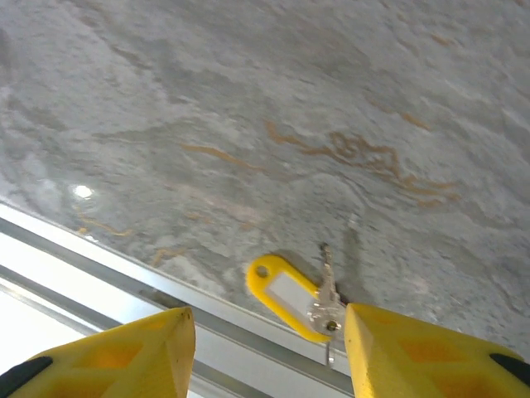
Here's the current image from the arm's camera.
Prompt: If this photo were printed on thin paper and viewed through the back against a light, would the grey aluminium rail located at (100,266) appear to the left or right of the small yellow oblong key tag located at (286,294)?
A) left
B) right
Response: B

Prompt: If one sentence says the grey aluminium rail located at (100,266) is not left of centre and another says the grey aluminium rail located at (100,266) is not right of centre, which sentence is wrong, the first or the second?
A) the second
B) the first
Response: B

